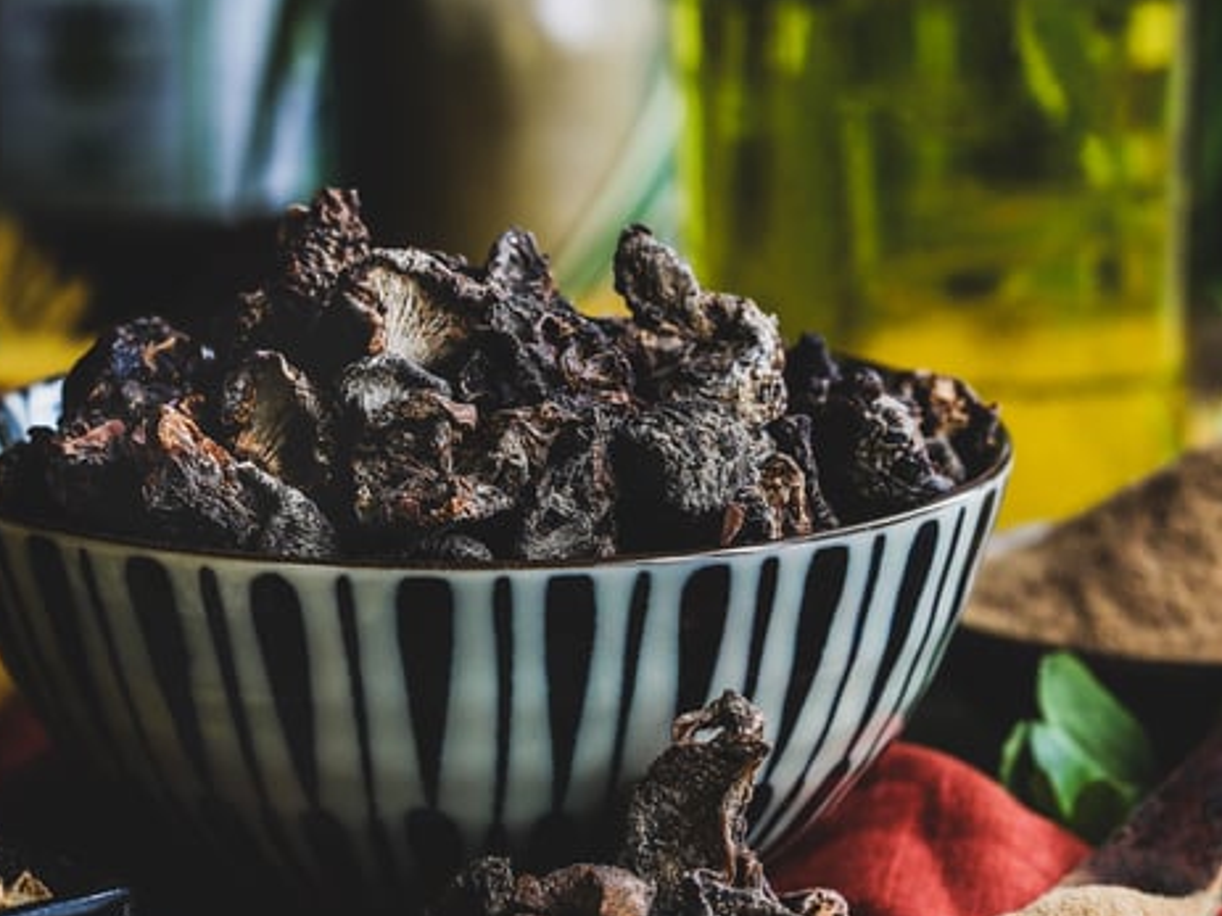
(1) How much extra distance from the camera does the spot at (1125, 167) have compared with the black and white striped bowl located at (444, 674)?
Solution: Roughly 19.6 centimeters
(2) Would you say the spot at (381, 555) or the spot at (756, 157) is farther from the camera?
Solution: The spot at (756, 157)
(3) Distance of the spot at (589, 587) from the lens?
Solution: Roughly 53.5 centimeters
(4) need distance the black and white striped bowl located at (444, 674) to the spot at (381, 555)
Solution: Roughly 1.6 centimeters
